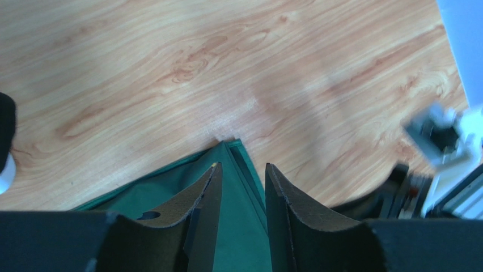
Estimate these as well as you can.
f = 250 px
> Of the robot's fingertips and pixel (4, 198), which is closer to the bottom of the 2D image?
Pixel (4, 198).
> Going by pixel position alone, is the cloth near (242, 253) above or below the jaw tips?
Below.
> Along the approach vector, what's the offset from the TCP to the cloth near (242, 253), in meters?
0.005 m.
